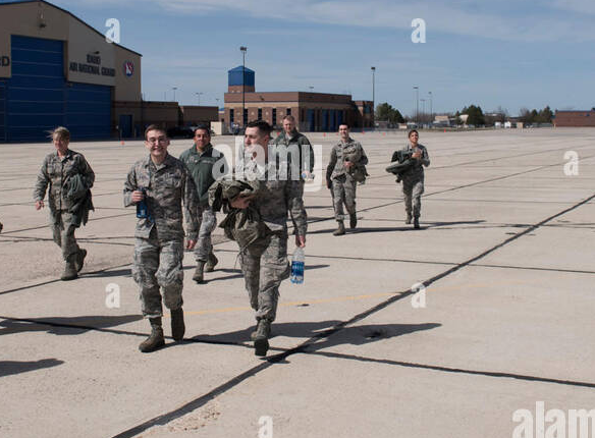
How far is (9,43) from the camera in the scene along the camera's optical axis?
64.8m

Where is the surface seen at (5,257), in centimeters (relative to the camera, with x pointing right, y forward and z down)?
(-413, 1121, 54)

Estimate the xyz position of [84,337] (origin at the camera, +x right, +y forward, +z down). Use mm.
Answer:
(-1929, 7186, 1070)

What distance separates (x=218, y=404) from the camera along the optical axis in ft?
18.0

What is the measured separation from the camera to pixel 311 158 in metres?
10.8

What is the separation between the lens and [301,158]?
10.0 m

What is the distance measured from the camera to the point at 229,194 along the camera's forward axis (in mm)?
6778

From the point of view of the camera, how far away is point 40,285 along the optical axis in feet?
30.9

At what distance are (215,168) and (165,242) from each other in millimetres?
2639

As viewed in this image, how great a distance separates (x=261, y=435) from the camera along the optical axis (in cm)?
497

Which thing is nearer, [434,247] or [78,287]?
[78,287]

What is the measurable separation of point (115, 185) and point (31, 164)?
1248cm

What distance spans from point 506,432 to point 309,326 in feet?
9.41

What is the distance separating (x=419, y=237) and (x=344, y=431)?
852 centimetres

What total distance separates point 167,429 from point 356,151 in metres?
8.74

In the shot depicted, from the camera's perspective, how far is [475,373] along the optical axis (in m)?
6.24

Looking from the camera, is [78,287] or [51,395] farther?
[78,287]

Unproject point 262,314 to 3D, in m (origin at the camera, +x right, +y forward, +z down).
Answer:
(-0.29, 6.62, 0.78)

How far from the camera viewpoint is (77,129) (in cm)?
7345

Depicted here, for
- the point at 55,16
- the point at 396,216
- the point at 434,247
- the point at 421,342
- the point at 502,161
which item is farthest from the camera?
the point at 55,16

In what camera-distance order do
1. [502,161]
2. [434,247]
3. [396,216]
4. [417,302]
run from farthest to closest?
1. [502,161]
2. [396,216]
3. [434,247]
4. [417,302]

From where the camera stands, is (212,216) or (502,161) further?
(502,161)

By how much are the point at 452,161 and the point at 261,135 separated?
32.1m
